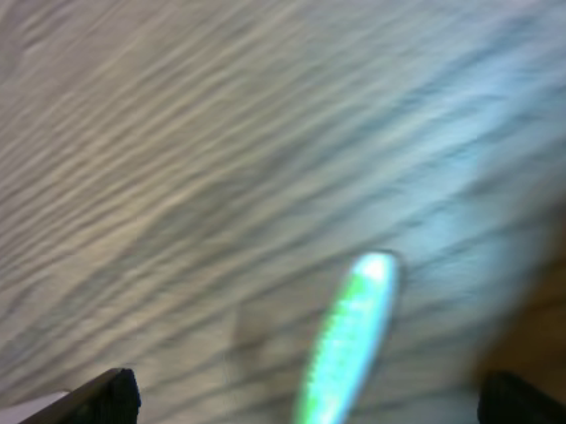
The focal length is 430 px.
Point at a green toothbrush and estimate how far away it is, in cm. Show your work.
Pixel: (358, 314)
Edges: (313, 357), (365, 377)
Apparent span = sqrt((365 - 313)^2 + (377 - 357)^2) = 56 px
Physical span ≈ 1.5 cm
Depth = focal length * physical span / apparent span = 430 * 1.5 / 56 = 11.5 cm
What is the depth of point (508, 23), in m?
0.093
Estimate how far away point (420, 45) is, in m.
0.101
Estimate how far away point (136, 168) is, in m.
0.143
